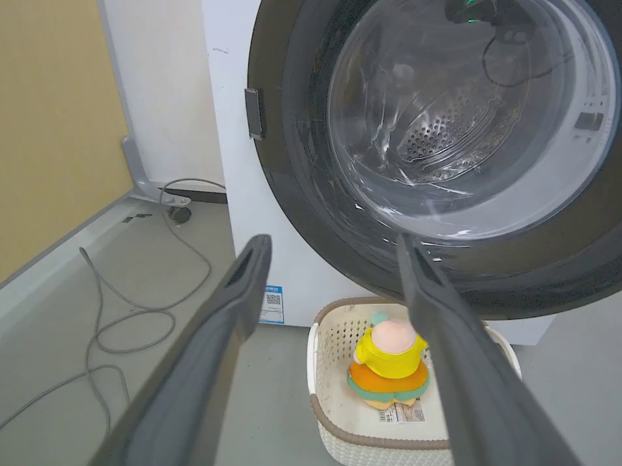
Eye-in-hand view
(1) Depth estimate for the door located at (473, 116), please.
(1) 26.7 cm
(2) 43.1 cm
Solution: 2
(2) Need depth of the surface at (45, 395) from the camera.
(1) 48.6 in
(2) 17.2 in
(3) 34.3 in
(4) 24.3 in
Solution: 4
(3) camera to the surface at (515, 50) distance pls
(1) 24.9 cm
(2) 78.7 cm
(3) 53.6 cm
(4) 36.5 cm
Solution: 4
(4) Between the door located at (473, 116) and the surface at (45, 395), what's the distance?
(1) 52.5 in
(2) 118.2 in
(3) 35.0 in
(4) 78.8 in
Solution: 3
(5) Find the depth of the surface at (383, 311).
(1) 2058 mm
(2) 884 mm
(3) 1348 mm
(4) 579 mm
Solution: 4
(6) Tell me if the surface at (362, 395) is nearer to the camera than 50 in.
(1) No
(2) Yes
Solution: 2
